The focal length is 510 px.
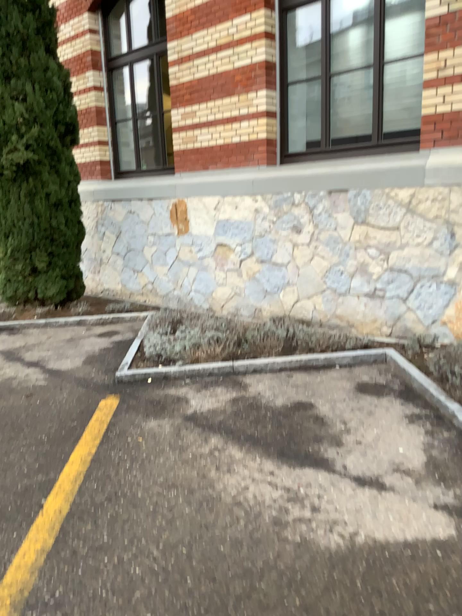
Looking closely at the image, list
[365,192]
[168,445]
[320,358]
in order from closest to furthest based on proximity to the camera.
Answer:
[168,445], [320,358], [365,192]

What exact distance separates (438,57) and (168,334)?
10.9 ft

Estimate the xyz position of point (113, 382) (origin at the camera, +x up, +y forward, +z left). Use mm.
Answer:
(-690, 4320, 991)

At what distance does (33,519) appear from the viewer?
2422mm

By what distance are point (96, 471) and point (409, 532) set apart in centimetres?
168

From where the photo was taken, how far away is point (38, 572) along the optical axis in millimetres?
2121

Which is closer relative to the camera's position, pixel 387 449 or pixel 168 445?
pixel 387 449

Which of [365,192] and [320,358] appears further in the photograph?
[365,192]

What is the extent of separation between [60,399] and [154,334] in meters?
1.13

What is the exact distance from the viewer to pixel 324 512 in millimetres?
2359

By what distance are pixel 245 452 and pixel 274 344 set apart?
1.80m

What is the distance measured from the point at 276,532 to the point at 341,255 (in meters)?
3.22

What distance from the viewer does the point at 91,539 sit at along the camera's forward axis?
7.56ft

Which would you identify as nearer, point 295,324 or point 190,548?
point 190,548

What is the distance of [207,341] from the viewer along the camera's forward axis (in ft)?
15.4

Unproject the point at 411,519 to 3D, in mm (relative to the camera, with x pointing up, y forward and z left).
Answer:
(-979, 2283, -813)

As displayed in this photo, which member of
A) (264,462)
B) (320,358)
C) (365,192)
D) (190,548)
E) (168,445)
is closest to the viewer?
(190,548)

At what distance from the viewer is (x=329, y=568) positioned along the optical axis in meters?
2.02

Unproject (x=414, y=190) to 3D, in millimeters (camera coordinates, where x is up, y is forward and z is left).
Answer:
(967, 4434, -1600)

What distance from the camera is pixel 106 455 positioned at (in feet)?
10.1

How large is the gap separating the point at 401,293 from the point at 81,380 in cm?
297

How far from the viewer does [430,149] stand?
172 inches

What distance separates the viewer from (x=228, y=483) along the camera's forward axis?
265cm
